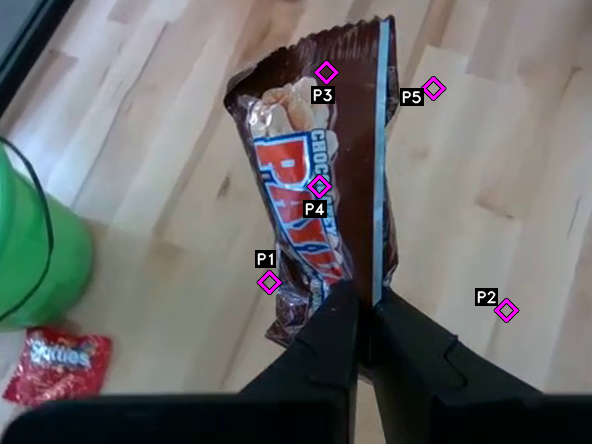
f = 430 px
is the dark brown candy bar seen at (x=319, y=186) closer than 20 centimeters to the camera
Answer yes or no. Yes
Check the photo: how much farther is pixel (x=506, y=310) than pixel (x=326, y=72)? Approximately 23.4 centimeters
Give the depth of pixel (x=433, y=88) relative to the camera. Approximately 39.2 centimeters
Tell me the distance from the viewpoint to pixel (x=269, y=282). Approximately 36.9 centimeters
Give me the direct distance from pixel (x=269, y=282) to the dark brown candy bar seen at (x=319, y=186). Approximately 28.1 centimeters
